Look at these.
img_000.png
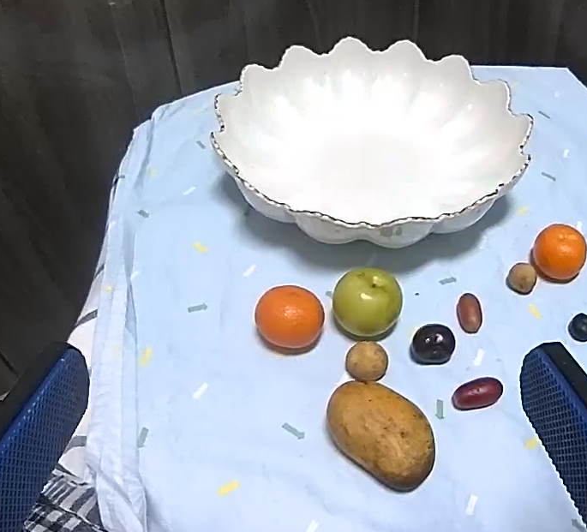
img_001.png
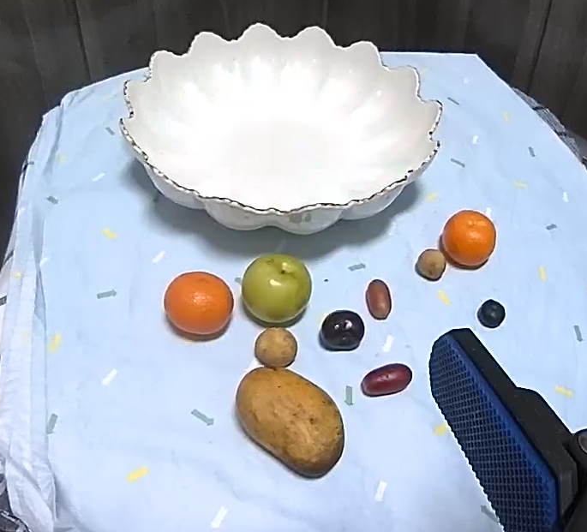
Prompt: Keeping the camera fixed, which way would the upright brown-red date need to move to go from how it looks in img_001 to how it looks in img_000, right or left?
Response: Right.

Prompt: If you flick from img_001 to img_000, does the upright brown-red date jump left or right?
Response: Right.

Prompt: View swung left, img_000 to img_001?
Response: No.

